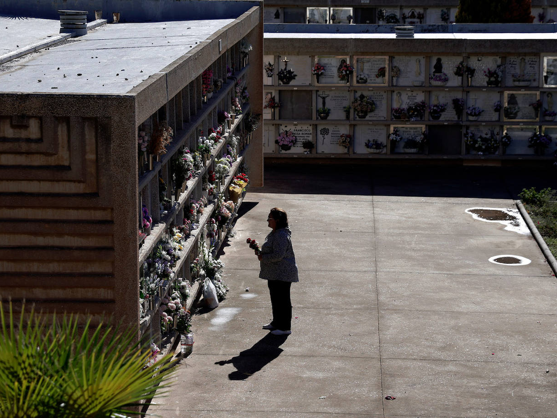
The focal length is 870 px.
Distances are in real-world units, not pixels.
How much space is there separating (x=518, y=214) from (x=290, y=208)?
373cm

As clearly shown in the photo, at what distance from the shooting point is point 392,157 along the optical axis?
1781 centimetres

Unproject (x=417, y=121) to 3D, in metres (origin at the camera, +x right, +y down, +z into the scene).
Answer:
(2.80, -1.76, 17.58)

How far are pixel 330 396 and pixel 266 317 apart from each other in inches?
83.6

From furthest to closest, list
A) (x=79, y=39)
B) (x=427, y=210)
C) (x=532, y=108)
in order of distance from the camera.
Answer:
(x=532, y=108)
(x=427, y=210)
(x=79, y=39)

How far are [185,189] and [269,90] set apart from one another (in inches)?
348

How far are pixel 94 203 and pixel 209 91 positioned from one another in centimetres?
442

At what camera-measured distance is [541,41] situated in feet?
55.6

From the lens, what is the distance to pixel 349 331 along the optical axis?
9368mm

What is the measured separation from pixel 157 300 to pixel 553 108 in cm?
1176

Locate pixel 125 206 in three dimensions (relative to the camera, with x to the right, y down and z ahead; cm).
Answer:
(-114, -2, 649)

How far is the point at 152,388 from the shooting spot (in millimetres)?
4338

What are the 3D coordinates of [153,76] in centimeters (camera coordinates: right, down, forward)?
(-102, -108, 711)

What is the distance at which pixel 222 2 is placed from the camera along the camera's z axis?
47.2 feet

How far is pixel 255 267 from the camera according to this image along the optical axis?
1161 cm

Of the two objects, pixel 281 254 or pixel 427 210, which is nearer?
pixel 281 254

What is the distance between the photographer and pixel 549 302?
10.3 m

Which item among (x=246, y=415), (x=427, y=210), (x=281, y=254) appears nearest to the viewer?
(x=246, y=415)

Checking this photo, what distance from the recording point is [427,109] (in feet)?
57.6

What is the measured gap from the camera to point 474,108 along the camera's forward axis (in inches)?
684

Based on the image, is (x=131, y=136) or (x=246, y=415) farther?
(x=246, y=415)

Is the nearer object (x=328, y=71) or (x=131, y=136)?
(x=131, y=136)

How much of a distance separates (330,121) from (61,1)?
5718mm
